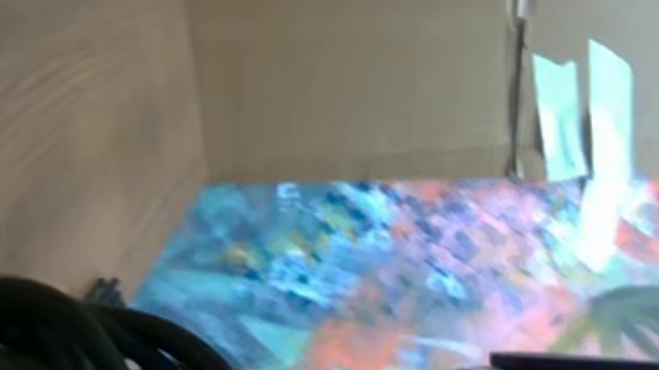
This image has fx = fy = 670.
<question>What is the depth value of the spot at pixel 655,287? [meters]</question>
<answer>approx. 1.050 meters</answer>
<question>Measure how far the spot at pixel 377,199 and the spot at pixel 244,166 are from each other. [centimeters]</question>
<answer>approx. 20.7 centimeters</answer>
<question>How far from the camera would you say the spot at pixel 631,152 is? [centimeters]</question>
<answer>approx. 96.6 centimeters</answer>
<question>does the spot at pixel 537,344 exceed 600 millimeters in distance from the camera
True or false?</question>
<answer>true</answer>
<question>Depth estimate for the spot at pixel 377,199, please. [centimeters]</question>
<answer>approx. 102.2 centimeters</answer>
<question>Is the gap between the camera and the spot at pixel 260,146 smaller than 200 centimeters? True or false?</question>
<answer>true</answer>
